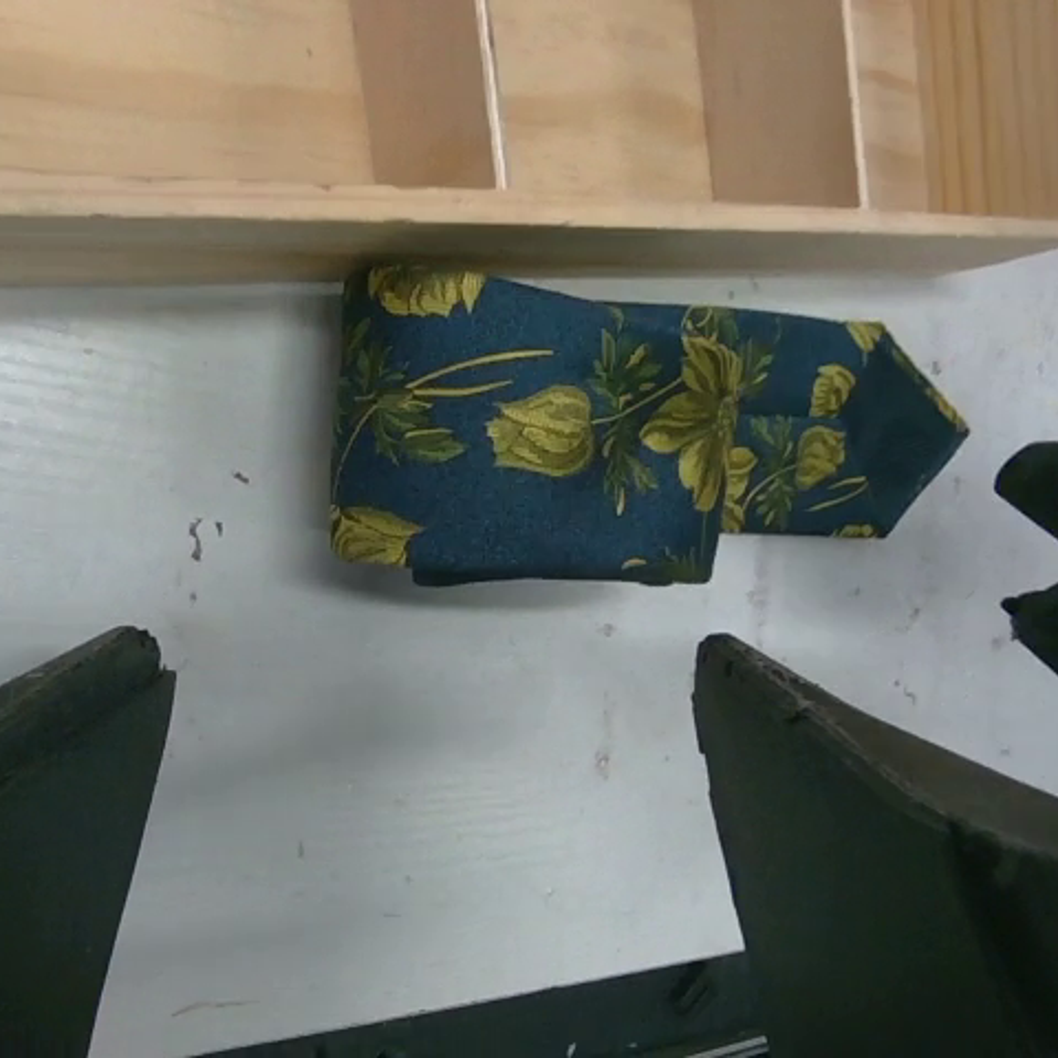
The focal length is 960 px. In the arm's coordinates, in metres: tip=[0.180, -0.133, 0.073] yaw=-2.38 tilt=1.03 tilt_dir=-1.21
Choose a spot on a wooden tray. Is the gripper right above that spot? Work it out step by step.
Wooden tray: at (258, 120)
Going straight down, the gripper lands at: (266, 623)
Error right in the picture ≈ -0.006 m
Error up in the picture ≈ 0.107 m
Picture right, in the arm's axes = (cos(yaw), sin(yaw)) = (cos(-2.38), sin(-2.38)) = (-0.724, -0.690)
Picture up, in the arm's axes = (-sin(yaw), cos(yaw)) = (0.690, -0.724)
Move = error right × picture right + error up × picture up = -0.006 × (-0.724, -0.690) + 0.107 × (0.690, -0.724) = (0.078, -0.073) m
New position = tip + move = (0.180, -0.133) + (0.078, -0.073) = (0.258, -0.206) m
Length of the move = √(0.078² + (-0.073)²) = 0.107 m
Lined up (within 0.02 m)? 0.107 ≥ 0.02, so no
